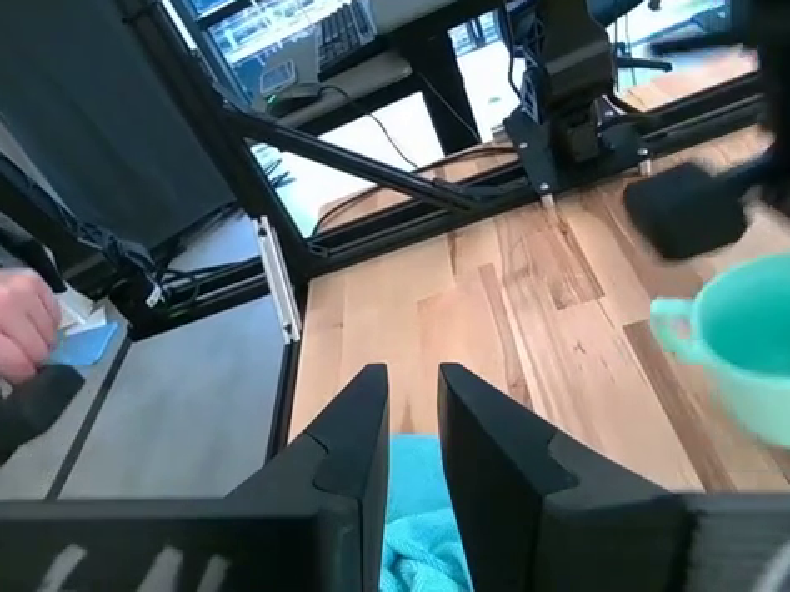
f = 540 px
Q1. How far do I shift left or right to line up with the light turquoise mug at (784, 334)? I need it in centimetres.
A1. right 25.5

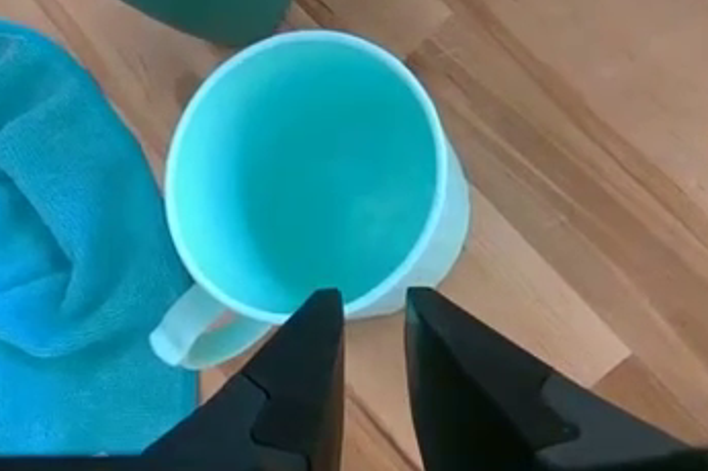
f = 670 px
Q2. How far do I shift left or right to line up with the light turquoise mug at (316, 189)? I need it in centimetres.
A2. left 1.1

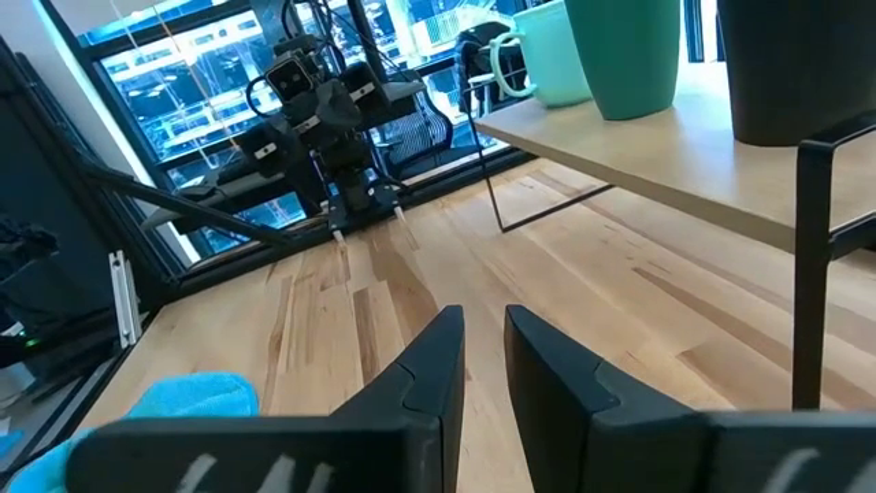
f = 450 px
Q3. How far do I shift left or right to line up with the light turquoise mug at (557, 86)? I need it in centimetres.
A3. right 9.8

